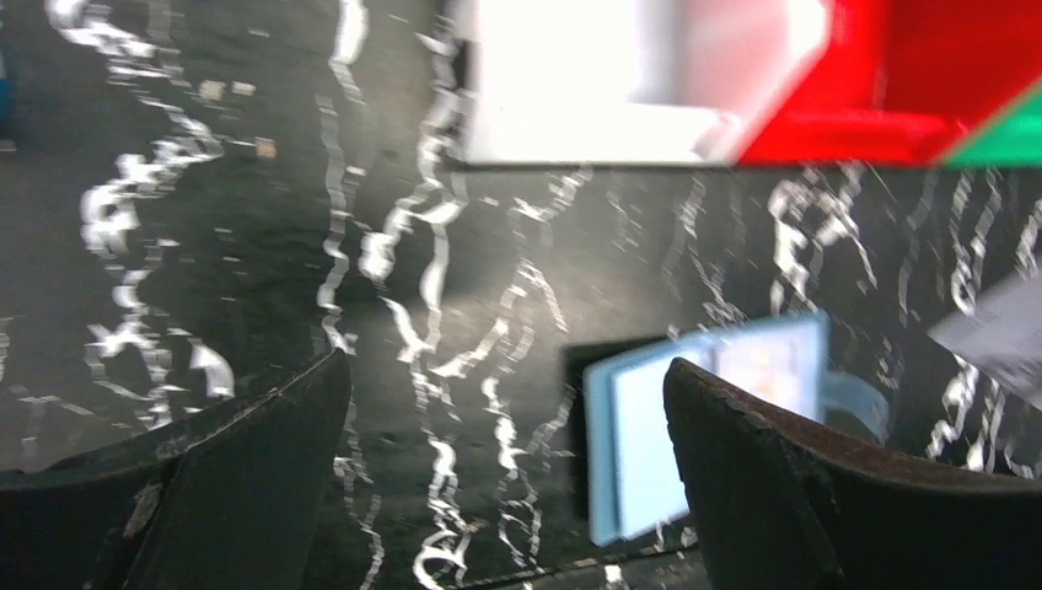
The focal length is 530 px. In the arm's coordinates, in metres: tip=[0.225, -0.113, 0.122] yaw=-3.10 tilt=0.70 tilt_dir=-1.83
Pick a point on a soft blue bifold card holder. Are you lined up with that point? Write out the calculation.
Soft blue bifold card holder: pixel (768, 353)
Going straight down, the gripper lands at: (449, 290)
Error right in the picture ≈ 0.173 m
Error up in the picture ≈ -0.040 m
Picture right, in the arm's axes = (cos(yaw), sin(yaw)) = (cos(-3.10), sin(-3.10)) = (-0.999, -0.042)
Picture up, in the arm's axes = (-sin(yaw), cos(yaw)) = (0.042, -0.999)
Move = error right × picture right + error up × picture up = 0.173 × (-0.999, -0.042) + (-0.040) × (0.042, -0.999) = (-0.175, 0.033) m
Target = tip + move = (0.225, -0.113) + (-0.175, 0.033) = (0.050, -0.080) m
Distance to move = √((-0.175)² + 0.033²) = 0.178 m
Lined up (within 0.02 m)? 0.178 ≥ 0.02, so no
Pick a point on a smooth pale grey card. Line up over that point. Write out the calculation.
Smooth pale grey card: pixel (993, 337)
Going straight down, the gripper lands at: (449, 290)
Error right in the picture ≈ 0.353 m
Error up in the picture ≈ -0.045 m
Picture right, in the arm's axes = (cos(yaw), sin(yaw)) = (cos(-3.10), sin(-3.10)) = (-0.999, -0.042)
Picture up, in the arm's axes = (-sin(yaw), cos(yaw)) = (0.042, -0.999)
Move = error right × picture right + error up × picture up = 0.353 × (-0.999, -0.042) + (-0.045) × (0.042, -0.999) = (-0.355, 0.030) m
Target = tip + move = (0.225, -0.113) + (-0.355, 0.030) = (-0.130, -0.083) m
Distance to move = √((-0.355)² + 0.030²) = 0.356 m
Lined up to begin with (within 0.02 m)? 0.356 ≥ 0.02, so no
